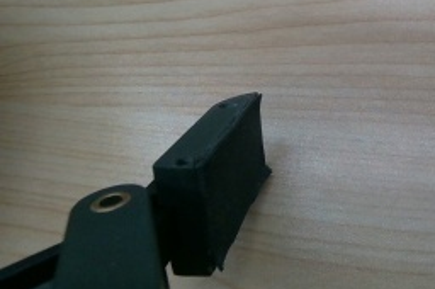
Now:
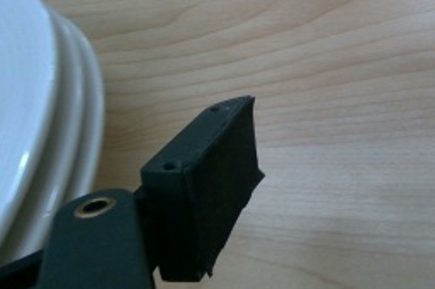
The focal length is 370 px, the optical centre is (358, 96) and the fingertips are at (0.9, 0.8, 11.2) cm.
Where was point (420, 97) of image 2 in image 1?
[384, 74]
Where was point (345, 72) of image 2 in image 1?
[297, 33]
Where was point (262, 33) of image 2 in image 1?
out of view
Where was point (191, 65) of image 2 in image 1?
out of view
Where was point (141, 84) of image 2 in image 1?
[27, 14]
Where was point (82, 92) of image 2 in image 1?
out of view
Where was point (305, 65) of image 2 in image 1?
[248, 18]
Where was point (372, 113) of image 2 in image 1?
[325, 86]
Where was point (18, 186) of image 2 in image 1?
out of view
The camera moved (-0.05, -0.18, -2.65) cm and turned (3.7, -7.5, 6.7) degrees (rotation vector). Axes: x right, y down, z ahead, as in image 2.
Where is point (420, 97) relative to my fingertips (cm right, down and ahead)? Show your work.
In image 1: (384, 74)
Lens distortion: small
Without the rotation = (384, 74) rotated by (-3.7, 7.5, -6.7) degrees = (432, 92)
Disparity in x = 432 - 420 = 12 px
Pixels from centre = 432 - 358 = 74 px
Depth = (focal length * move right - pixels from centre * move ahead) / disparity = (370 * (-0.05) - 74 * (-2.65)) / 12 = (-18.5 - (-196.1)) / 12 = 177.6 / 12 = 14.8 cm
Right of the camera = (x - centre x) * depth / focal length = (420 - 358) * 14.8 / 370 = 2.5 cm
Down from the camera = (y - centre y) * depth / focal length = (97 - 96) * 14.8 / 370 = 0.0 cm
Offset = (right, down, depth) - fingertips = (2.5, 0.0, 14.8) - (0.9, 0.8, 11.2) = (1.6, -0.8, 3.6) cm
Would the fingertips close on that exact spot? no
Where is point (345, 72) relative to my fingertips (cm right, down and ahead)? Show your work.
In image 1: (297, 33)
Lens distortion: small
Without the rotation = (297, 33) rotated by (-3.7, 7.5, -6.7) degrees = (341, 63)
Disparity in y = 63 - 72 = -9 px, too small to triangulate
Depth by eye ≈ 15.9 cm
Right of the camera = (x - centre x) * depth / focal length = (345 - 358) * 15.9 / 370 = -0.6 cm
Down from the camera = (y - centre y) * depth / focal length = (72 - 96) * 15.9 / 370 = -1.0 cm
Offset = (right, down, depth) - fingertips = (-0.6, -1.0, 15.9) - (0.9, 0.8, 11.2) = (-1.5, -1.8, 4.7) cm
Would the fingertips close on that exact spot? no
